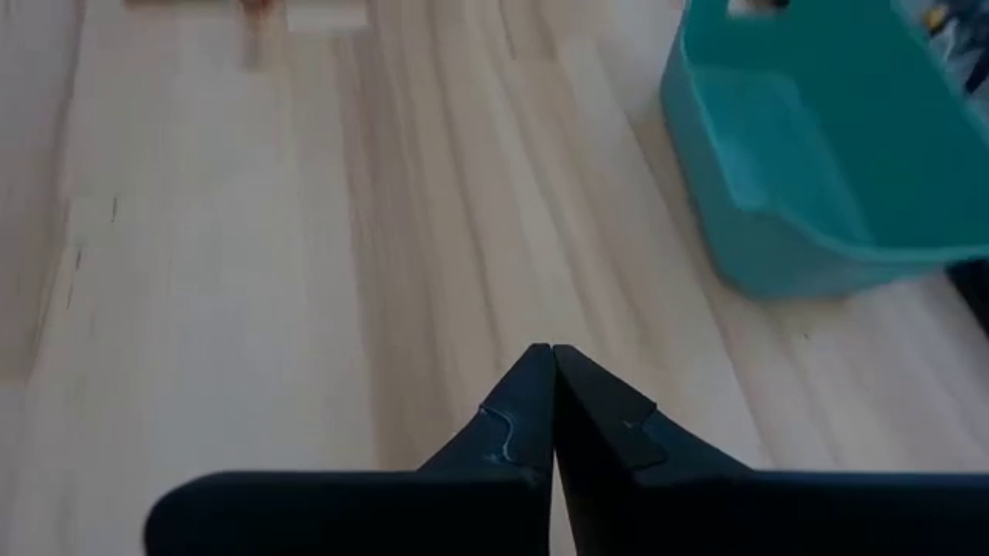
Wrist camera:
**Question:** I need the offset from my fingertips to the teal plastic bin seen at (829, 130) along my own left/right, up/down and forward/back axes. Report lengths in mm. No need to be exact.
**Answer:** 161 millimeters to the right; 38 millimeters up; 174 millimeters forward

